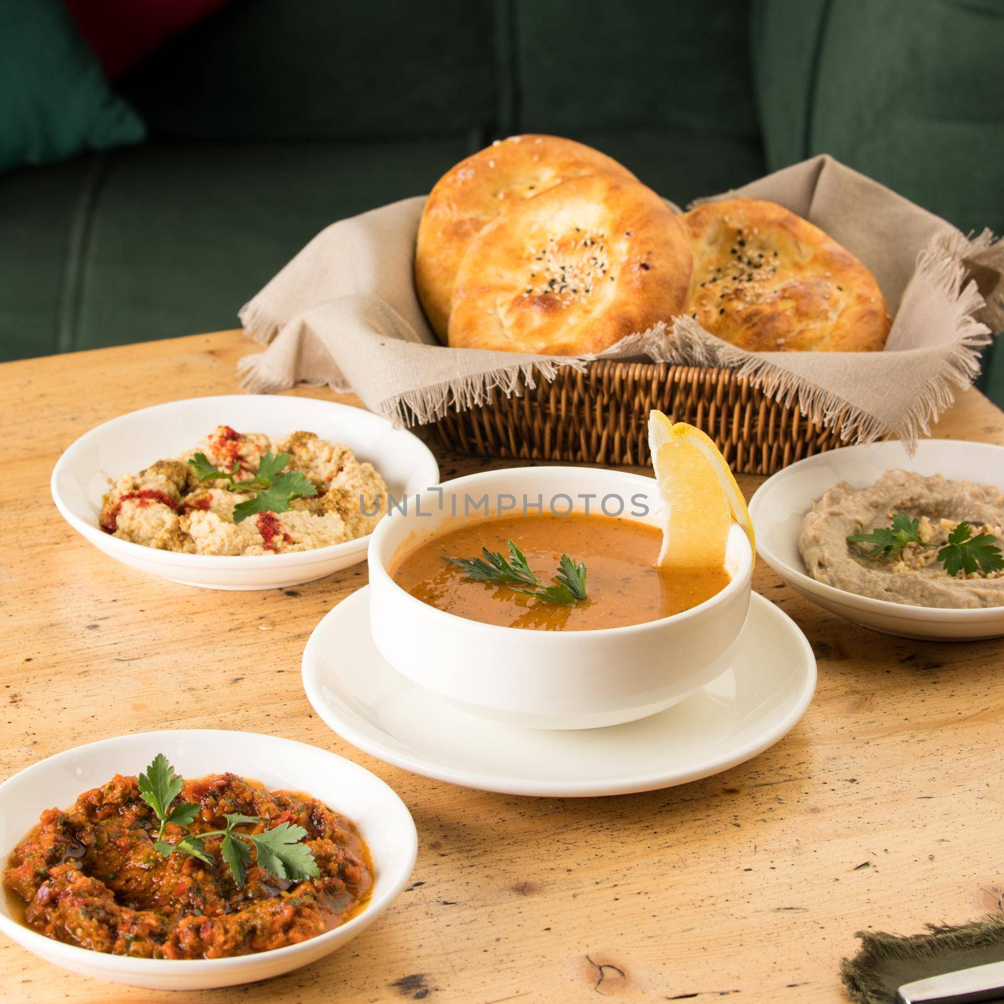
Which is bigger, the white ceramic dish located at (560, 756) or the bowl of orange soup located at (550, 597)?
the white ceramic dish
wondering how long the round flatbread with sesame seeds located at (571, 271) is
112 mm
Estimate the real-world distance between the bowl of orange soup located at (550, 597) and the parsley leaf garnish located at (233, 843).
128 mm
